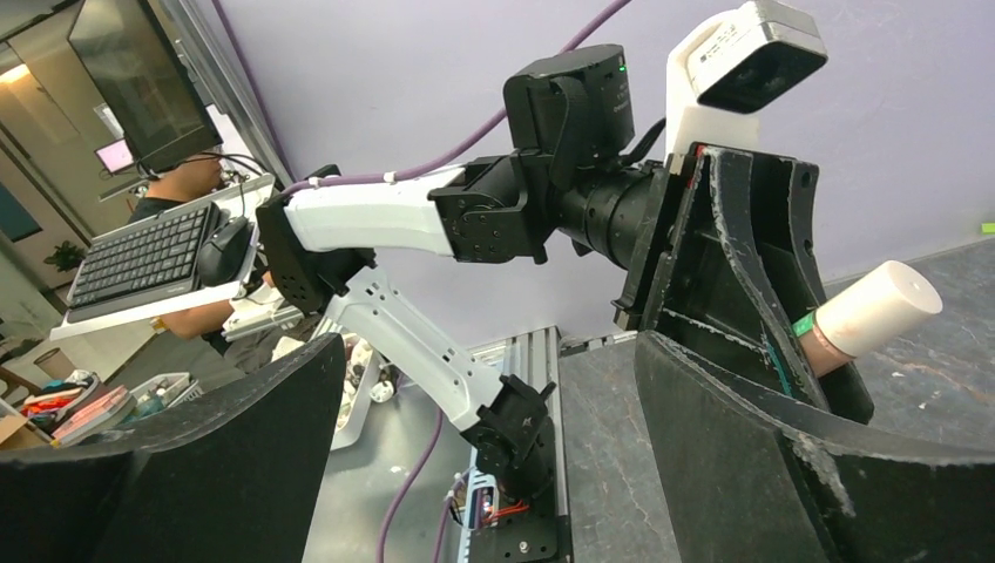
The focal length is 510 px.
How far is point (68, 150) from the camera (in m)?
3.950
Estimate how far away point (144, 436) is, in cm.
7.3
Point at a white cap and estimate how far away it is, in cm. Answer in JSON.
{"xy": [893, 299], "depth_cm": 17.3}
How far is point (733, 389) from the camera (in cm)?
9.7
